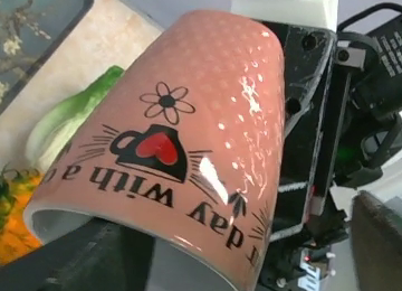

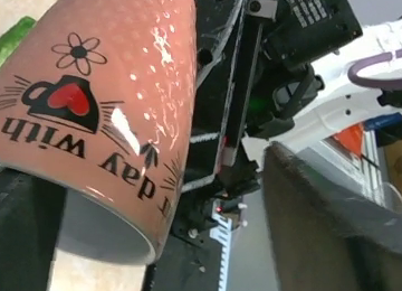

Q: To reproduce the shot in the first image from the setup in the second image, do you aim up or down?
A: Up
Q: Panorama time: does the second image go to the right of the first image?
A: Yes
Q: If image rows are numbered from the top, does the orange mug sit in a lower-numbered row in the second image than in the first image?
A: Yes
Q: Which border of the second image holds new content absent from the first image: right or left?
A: Right
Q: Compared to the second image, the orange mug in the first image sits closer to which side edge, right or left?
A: Right
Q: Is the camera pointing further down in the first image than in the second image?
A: No
